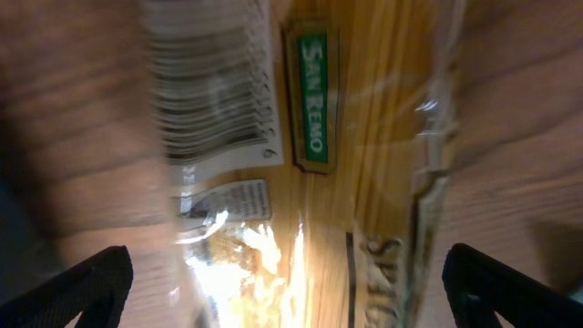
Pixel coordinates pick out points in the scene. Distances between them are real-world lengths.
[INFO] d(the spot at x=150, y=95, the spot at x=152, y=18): 2.7 cm.
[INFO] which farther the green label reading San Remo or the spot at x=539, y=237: The spot at x=539, y=237.
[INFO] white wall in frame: NO.
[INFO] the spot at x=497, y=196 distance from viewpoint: 11.8 cm.
